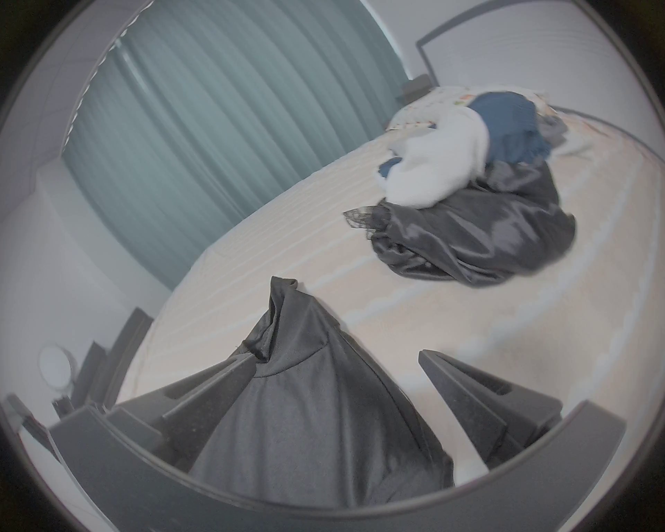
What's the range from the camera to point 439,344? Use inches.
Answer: 4.8
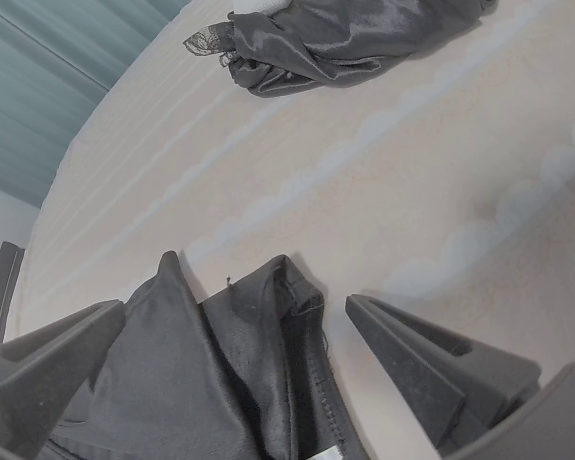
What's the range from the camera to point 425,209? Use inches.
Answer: 4.3
